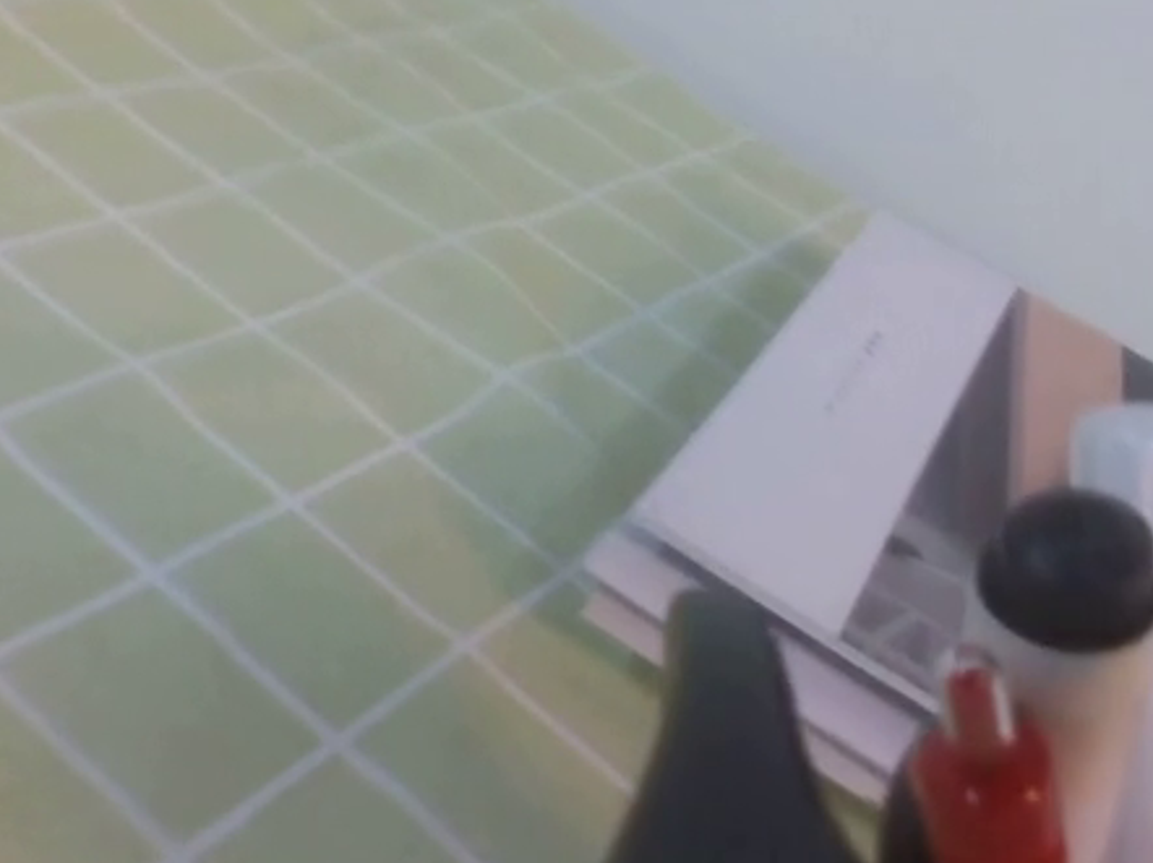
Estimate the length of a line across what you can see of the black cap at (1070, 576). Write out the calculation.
True size: about 1.5 cm
Endpoints: (1070, 488), (1070, 653)
Size in pixels = 653 - 488 = 165 px
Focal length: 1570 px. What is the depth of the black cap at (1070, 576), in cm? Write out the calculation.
Distance = focal length * true size / size in pixels = 1570 * 1.5 / 165 = 14.3 cm
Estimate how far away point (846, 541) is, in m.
0.336
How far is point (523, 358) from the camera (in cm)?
40.0
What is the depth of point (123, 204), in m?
0.389
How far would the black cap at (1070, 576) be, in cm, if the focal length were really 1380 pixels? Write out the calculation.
Distance = focal length * true size / size in pixels = 1380 * 1.5 / 165 = 12.5 cm
